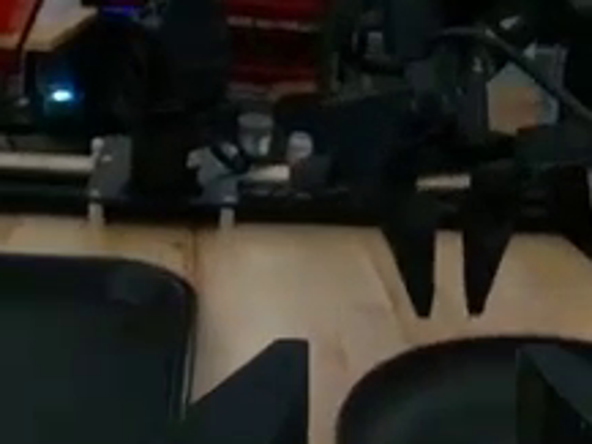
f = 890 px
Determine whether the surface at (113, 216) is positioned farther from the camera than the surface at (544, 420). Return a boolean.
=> true
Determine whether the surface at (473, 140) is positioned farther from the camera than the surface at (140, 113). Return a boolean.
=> false
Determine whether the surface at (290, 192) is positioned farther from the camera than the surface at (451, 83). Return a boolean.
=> true
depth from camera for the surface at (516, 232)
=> 0.838 meters
